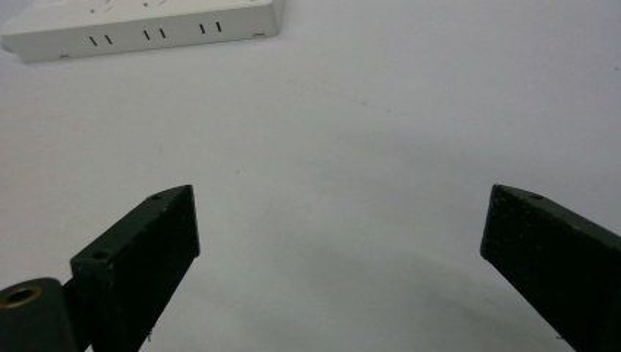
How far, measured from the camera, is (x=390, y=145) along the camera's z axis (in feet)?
0.526

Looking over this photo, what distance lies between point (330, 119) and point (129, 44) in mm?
178

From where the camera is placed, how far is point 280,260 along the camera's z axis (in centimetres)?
13.1

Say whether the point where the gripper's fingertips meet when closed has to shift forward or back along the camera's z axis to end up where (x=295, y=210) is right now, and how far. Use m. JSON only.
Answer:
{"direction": "forward", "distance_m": 0.032}

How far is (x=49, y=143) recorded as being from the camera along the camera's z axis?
0.194 m

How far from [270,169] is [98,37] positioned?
0.620 ft

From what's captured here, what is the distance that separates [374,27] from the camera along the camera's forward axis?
0.228 meters

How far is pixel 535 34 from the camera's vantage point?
0.201 meters

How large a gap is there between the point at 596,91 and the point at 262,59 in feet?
0.636

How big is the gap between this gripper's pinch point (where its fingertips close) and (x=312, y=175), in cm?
4.4

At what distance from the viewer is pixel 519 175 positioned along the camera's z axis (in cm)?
14.1

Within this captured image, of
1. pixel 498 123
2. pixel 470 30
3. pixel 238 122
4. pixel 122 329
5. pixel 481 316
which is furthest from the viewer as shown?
pixel 470 30

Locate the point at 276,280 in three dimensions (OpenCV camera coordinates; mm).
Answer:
(-13, 42, 126)

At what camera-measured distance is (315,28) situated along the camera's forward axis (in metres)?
0.237

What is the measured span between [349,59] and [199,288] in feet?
0.529

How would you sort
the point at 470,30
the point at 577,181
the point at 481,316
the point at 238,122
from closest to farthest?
the point at 481,316 → the point at 577,181 → the point at 238,122 → the point at 470,30

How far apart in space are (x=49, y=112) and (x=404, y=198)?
23.7 cm

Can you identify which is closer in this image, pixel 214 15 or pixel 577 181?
pixel 577 181

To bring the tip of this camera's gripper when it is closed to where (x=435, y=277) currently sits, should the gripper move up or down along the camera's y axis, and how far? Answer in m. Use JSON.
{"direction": "down", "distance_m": 0.032}

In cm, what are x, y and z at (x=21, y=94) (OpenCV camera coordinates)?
(-21.1, -5.9, 23.1)

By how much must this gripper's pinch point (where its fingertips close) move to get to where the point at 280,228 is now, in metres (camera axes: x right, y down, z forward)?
(-0.022, 0.016, 0.028)

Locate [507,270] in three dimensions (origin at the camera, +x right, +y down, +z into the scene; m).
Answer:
(0.053, 0.026, 0.085)

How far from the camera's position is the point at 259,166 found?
16.3cm

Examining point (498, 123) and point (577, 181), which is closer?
point (577, 181)

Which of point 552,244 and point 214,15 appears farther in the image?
point 214,15

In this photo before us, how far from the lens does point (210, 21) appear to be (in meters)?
0.228

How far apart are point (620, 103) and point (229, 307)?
20.9 centimetres
